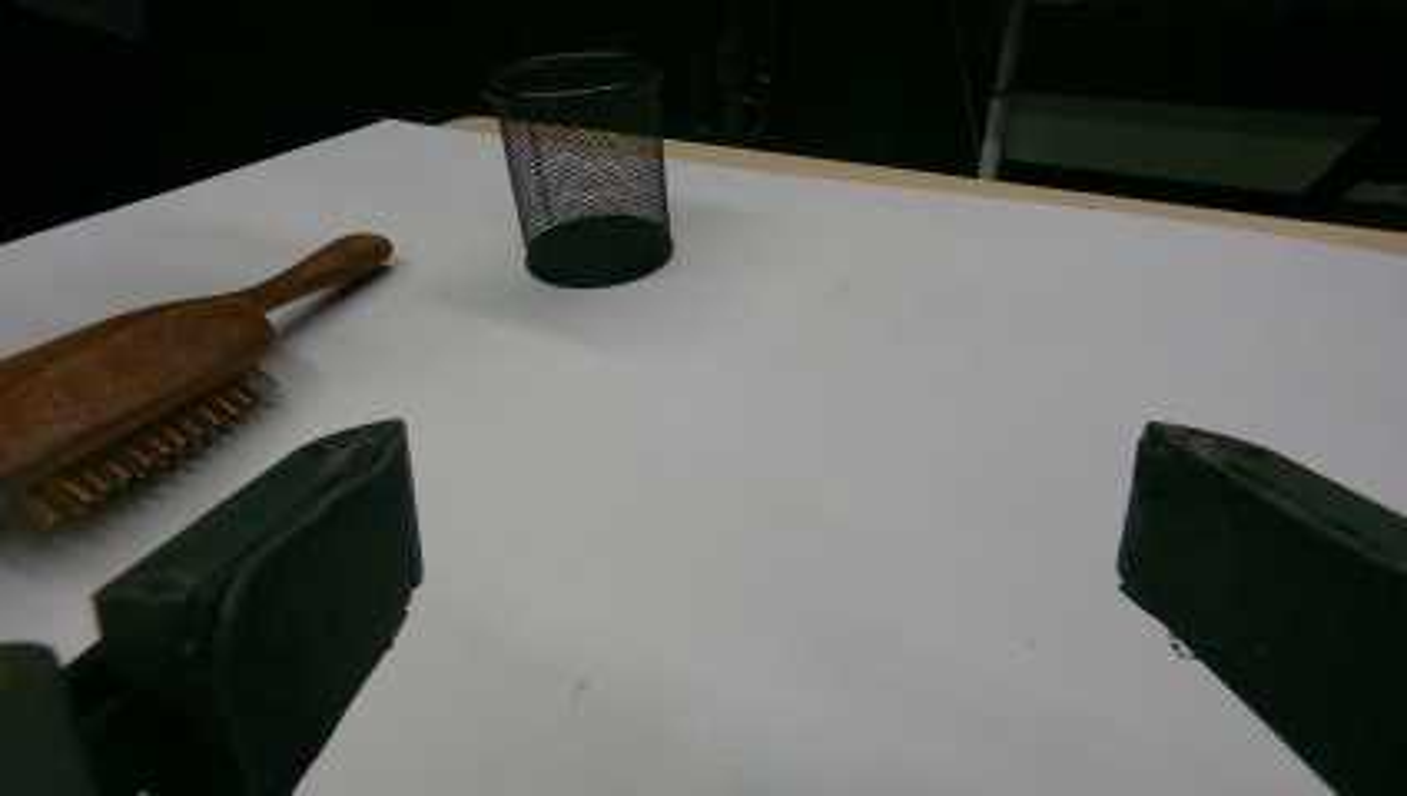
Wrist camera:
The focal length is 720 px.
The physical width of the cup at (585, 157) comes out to 7.6 cm.
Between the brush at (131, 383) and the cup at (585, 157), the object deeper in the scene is the cup.
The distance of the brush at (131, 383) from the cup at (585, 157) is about 20.1 cm.
